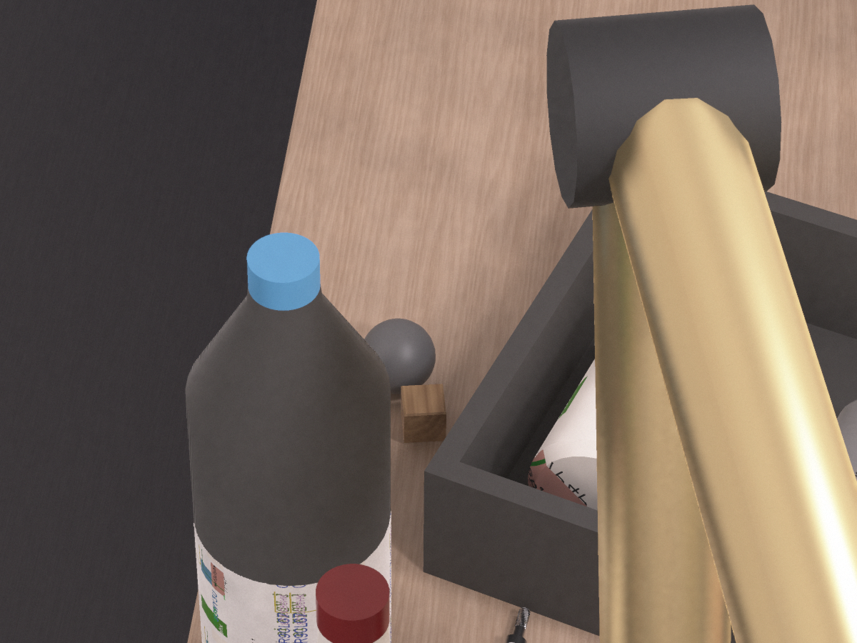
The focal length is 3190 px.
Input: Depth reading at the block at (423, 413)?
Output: 1.65 m.
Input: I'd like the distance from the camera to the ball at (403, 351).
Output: 1.66 m.
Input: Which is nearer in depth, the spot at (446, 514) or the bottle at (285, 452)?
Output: The bottle at (285, 452).
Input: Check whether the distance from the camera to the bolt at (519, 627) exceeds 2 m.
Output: No.
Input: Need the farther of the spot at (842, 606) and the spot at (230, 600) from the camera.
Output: The spot at (230, 600).
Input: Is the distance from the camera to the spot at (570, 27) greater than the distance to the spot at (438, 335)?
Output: No.
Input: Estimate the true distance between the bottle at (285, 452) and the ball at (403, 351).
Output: 0.33 m.
